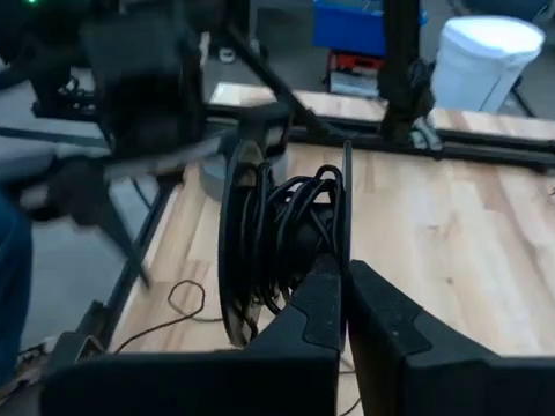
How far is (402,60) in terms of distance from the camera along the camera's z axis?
0.543 m

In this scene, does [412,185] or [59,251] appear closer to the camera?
[412,185]

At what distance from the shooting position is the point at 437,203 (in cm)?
58.2

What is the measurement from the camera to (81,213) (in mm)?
230

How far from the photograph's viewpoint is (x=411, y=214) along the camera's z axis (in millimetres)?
564

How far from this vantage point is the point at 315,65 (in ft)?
8.217

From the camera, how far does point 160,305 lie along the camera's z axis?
1.456 ft

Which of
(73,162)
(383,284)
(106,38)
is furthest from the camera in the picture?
(73,162)

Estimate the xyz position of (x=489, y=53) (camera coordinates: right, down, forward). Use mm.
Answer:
(889, -647, 1487)

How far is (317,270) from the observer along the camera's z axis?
9.4 cm

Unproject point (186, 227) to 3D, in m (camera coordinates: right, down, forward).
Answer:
(-0.124, 0.026, 0.527)

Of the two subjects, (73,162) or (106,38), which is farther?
(73,162)

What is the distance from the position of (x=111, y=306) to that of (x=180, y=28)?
34.0cm

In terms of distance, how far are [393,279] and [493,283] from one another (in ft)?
0.454

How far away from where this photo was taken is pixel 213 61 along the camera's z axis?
245.5cm

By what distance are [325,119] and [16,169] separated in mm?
554

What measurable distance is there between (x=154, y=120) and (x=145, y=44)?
0.167 feet
